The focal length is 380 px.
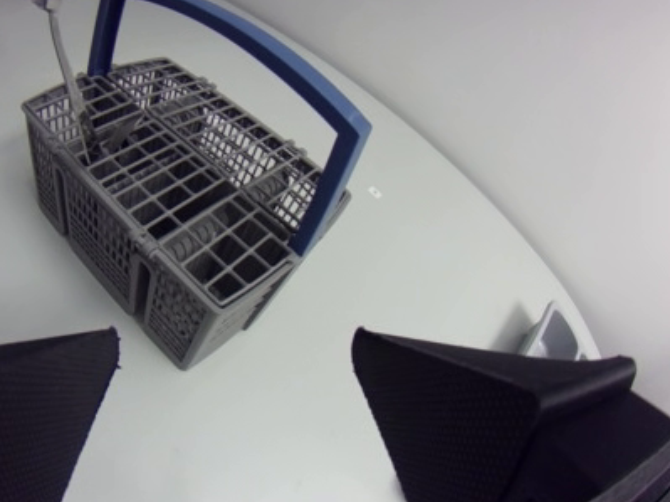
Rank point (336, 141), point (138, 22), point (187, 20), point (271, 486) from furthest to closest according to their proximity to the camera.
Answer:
point (187, 20) → point (138, 22) → point (271, 486) → point (336, 141)

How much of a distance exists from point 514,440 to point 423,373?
0.103 feet

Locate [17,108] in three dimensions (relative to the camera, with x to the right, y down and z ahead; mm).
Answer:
(-371, -177, 318)

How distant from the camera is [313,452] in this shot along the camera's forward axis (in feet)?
0.915

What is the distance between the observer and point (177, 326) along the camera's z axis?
0.749 ft

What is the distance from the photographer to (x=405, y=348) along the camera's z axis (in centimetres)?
9.0

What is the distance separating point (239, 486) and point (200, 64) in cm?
57.6

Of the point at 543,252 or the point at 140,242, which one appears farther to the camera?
the point at 543,252

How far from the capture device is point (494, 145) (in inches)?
25.90

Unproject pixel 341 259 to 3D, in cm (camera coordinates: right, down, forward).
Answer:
(0.8, 0.9, 41.7)

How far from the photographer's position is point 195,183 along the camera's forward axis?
0.230m

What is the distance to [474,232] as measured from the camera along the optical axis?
0.592m

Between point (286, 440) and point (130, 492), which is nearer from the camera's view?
point (130, 492)

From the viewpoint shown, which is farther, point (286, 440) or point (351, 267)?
point (351, 267)

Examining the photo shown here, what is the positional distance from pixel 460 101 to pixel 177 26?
1.815ft

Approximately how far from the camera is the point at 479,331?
46.2 centimetres

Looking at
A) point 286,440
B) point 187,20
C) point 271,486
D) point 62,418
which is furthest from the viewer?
point 187,20

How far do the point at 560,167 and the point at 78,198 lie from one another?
71.7cm

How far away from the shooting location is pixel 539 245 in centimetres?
69.3

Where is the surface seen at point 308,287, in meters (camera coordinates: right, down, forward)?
(-0.026, 0.036, 0.372)

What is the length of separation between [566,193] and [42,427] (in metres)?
0.763

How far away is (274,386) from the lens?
297 millimetres

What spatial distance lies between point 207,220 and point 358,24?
0.644 meters
